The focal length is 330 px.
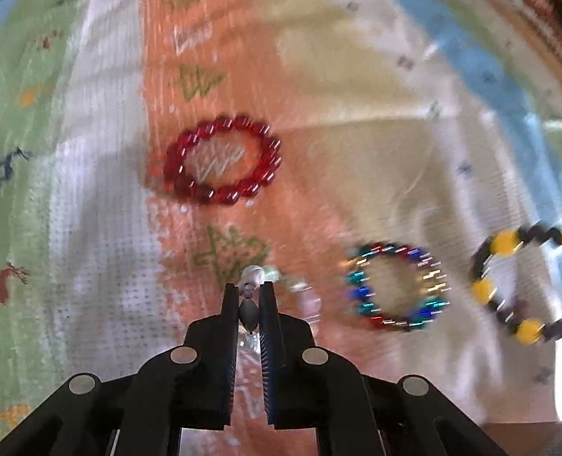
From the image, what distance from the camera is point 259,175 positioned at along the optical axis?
0.196 m

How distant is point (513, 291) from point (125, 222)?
268 mm

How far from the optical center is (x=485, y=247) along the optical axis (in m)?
0.204

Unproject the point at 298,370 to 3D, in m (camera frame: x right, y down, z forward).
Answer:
(0.005, 0.036, 0.077)

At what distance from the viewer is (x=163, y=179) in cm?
18.5

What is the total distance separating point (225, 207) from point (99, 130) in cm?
10.5

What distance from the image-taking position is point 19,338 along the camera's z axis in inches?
5.00

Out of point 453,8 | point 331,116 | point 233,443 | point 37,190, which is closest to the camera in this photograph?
point 233,443

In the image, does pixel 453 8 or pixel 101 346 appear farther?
pixel 453 8

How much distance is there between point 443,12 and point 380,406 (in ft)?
1.674

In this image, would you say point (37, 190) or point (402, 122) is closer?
point (37, 190)

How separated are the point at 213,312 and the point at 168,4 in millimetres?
295

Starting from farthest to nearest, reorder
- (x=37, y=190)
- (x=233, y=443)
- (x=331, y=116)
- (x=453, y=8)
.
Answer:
(x=453, y=8) → (x=331, y=116) → (x=37, y=190) → (x=233, y=443)

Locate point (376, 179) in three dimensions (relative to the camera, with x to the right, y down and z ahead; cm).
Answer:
(6.5, -3.2, 21.0)

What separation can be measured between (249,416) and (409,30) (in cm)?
39.2

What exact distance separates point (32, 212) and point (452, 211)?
0.915ft

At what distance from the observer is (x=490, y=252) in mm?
203

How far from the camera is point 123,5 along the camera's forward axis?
0.249 meters

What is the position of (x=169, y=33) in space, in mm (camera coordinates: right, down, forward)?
(-96, -173, 239)

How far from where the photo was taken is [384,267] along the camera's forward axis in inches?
7.40

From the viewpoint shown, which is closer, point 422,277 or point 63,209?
point 63,209

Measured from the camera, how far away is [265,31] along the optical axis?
0.256 metres

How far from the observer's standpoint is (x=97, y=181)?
174mm
